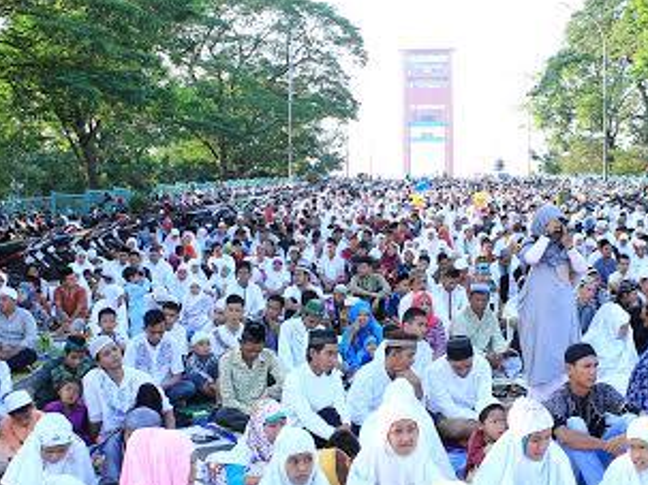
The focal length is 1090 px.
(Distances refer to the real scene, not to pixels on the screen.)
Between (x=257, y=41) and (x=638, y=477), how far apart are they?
4245 centimetres

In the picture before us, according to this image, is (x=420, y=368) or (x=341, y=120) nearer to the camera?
(x=420, y=368)

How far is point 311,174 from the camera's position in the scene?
149 ft

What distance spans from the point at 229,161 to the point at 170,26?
2150cm

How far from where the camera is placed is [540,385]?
6.84 meters

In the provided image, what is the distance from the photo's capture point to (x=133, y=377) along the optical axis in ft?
20.0

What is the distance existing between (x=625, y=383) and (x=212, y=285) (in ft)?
15.0

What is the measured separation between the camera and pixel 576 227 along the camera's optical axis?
16078 millimetres

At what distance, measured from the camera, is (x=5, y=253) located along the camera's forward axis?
496 inches

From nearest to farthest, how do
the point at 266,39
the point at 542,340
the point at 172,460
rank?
1. the point at 172,460
2. the point at 542,340
3. the point at 266,39

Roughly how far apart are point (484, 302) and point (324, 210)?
17.6 m

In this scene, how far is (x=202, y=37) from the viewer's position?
137 ft

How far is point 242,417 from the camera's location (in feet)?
21.5

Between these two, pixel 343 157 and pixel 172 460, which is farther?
pixel 343 157

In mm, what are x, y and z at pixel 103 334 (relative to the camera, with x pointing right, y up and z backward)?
(-1451, -610, -7277)

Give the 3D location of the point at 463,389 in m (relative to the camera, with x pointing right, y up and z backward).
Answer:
(0.80, -0.85, -6.24)

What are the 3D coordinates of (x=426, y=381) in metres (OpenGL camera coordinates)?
(0.60, -0.81, -6.31)

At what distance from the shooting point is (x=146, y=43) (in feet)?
62.0

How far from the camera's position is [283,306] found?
29.4 feet

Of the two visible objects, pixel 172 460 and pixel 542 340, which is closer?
pixel 172 460

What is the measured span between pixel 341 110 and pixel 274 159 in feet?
14.7

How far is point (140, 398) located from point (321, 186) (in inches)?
1365

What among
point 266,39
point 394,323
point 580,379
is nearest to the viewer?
point 580,379
